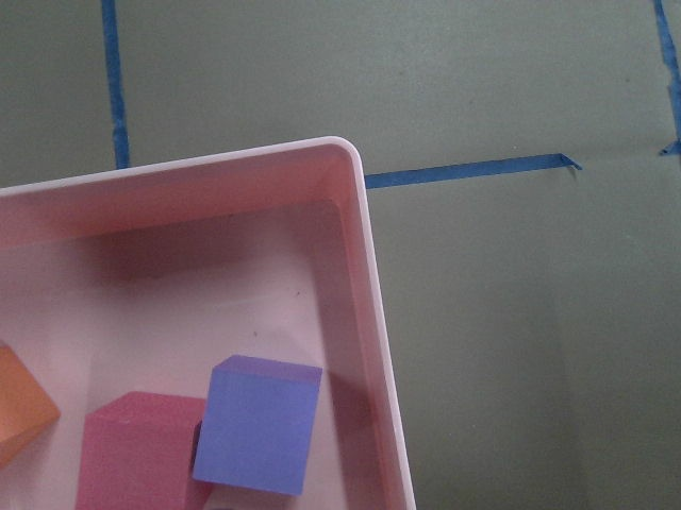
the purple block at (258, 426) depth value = 27.1 cm
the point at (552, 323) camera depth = 34.2 cm
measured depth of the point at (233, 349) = 33.6 cm
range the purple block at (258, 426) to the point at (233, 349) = 7.7 cm
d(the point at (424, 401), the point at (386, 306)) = 6.9 cm
